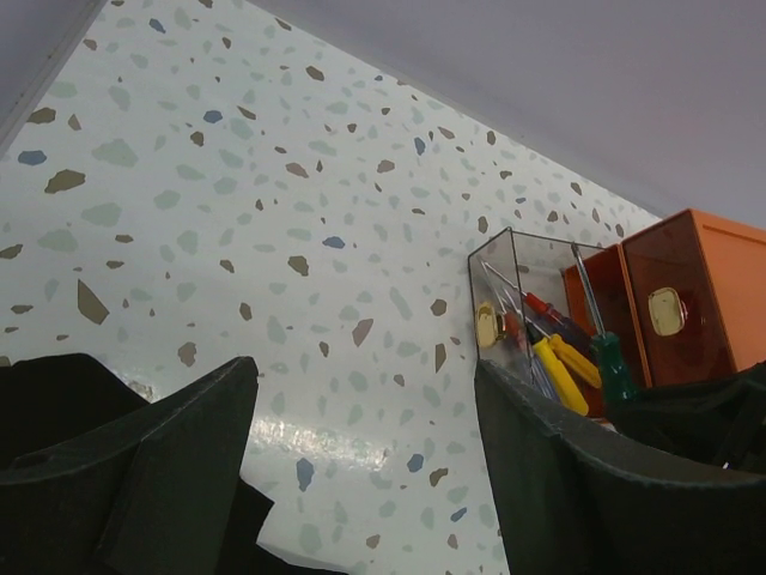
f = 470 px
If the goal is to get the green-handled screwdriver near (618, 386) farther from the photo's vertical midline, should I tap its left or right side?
left
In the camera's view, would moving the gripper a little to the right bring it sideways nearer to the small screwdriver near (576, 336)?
yes
